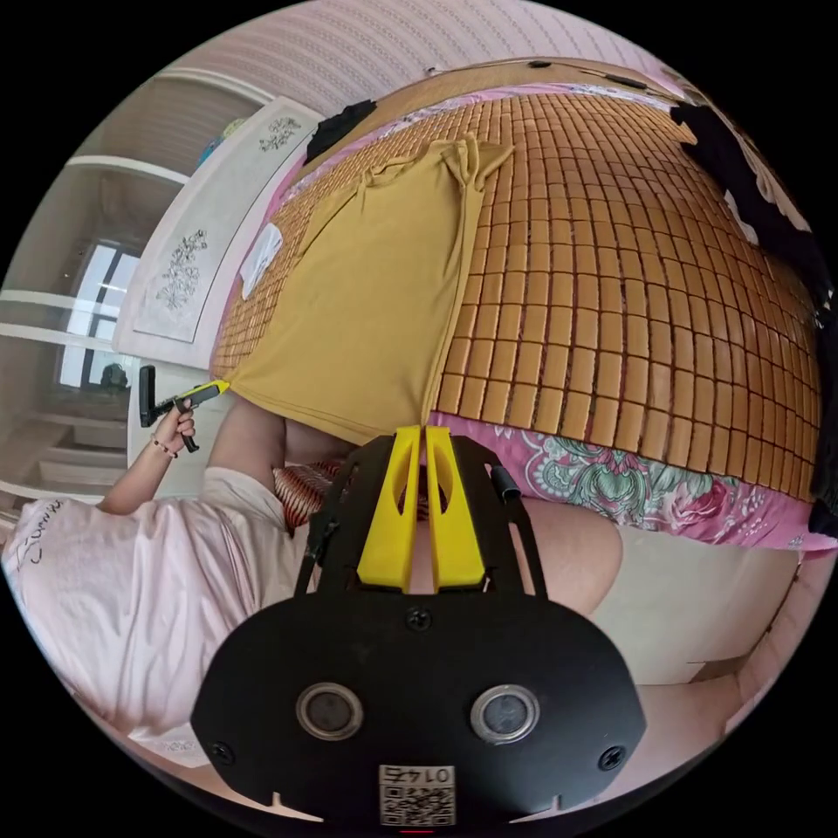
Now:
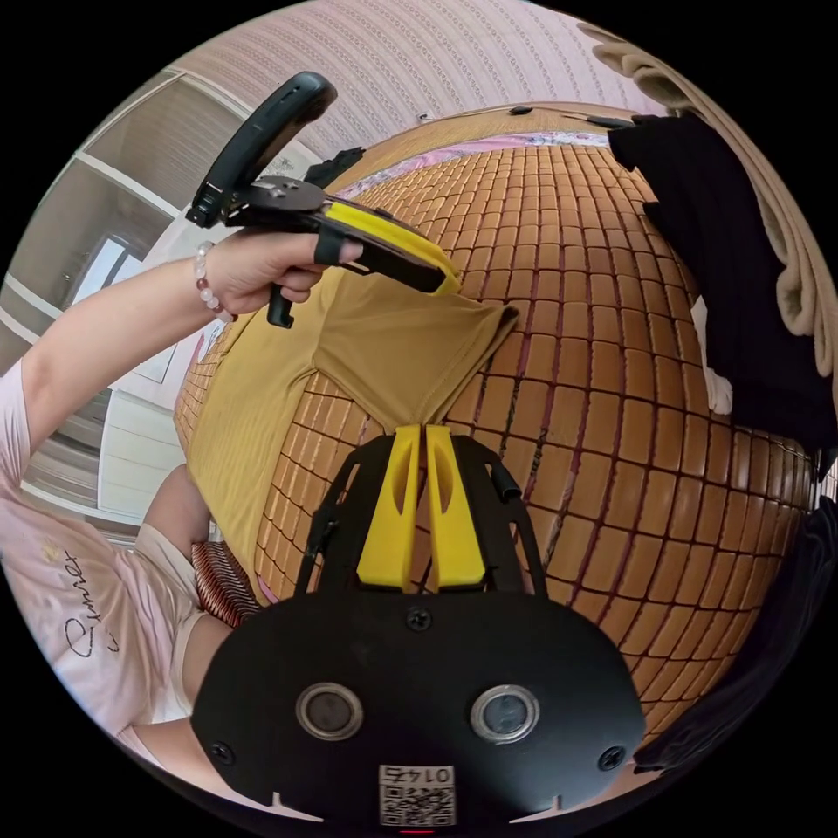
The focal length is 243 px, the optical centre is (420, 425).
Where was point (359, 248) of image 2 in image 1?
moved
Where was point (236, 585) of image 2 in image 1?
hidden
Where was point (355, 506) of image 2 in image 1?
on the gripper
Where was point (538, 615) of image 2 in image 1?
on the gripper
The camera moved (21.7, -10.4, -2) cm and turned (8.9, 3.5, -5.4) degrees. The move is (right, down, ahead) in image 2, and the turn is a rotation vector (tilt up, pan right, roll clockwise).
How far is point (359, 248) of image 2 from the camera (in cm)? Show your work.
Match in image 1: it moved, so can't triangulate
Estimated depth ≈ 11.6 cm
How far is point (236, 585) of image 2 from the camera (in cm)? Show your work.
Match in image 1: hidden, so can't triangulate
Estimated depth ≈ 37.1 cm
